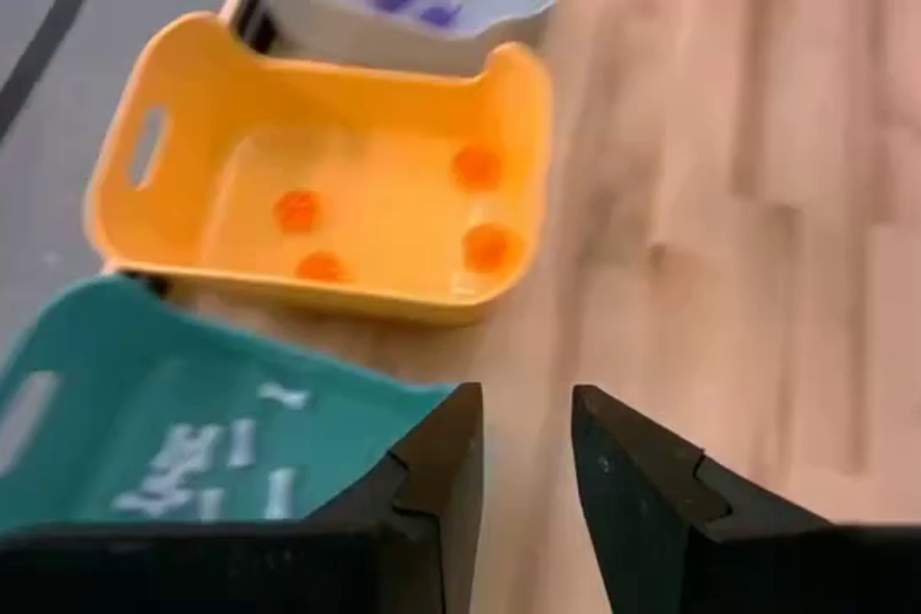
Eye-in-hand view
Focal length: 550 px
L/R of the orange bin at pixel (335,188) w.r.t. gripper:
left
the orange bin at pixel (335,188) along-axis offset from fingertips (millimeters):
245
